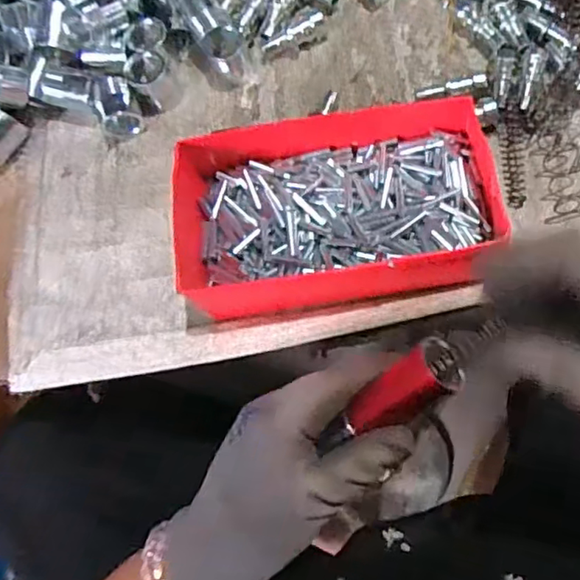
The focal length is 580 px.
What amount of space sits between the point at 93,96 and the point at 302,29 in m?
0.156

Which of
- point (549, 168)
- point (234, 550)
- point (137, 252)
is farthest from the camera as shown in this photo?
point (137, 252)

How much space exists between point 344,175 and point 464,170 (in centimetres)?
8.0

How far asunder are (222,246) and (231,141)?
0.067 m

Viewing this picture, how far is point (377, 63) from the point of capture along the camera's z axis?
42.5 centimetres

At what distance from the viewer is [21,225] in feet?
1.471

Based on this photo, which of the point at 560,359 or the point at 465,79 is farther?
the point at 465,79

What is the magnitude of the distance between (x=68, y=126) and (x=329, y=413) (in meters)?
0.305

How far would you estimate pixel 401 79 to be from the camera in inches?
16.41

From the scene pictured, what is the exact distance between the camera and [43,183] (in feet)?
1.475

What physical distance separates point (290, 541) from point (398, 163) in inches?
9.10

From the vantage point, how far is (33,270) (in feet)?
1.427

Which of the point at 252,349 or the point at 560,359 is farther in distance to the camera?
the point at 252,349

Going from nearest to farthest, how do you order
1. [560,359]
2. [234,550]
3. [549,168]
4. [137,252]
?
1. [560,359]
2. [234,550]
3. [549,168]
4. [137,252]

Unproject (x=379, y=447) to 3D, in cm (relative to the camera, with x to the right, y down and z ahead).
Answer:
(4.7, 7.9, 29.8)

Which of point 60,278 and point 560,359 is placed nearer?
point 560,359

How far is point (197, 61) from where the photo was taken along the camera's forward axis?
460 millimetres

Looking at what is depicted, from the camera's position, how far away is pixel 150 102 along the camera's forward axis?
45.0 cm

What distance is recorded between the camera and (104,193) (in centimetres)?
43.8

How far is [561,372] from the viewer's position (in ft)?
0.746

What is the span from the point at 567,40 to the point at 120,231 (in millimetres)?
345

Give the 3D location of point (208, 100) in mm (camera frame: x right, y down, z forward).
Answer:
(-57, -144, 449)

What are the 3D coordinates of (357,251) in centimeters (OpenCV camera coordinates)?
(4.4, -2.5, 36.5)
